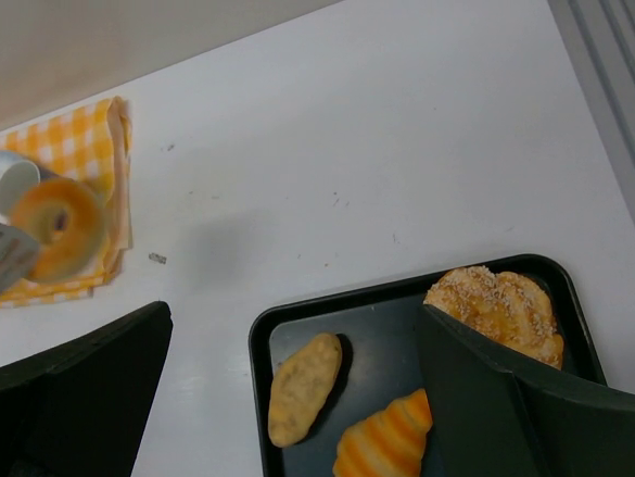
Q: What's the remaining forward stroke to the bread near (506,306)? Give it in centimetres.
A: About 12.3 cm, forward only.
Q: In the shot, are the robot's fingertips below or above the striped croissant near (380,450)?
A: In the shot, the robot's fingertips are above the striped croissant near (380,450).
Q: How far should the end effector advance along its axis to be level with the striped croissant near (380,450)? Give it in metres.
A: Approx. 0.038 m.
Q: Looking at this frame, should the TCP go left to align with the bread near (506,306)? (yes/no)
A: No.
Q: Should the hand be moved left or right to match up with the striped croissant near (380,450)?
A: It's right for the striped croissant near (380,450).
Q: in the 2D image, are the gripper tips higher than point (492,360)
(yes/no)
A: Yes.
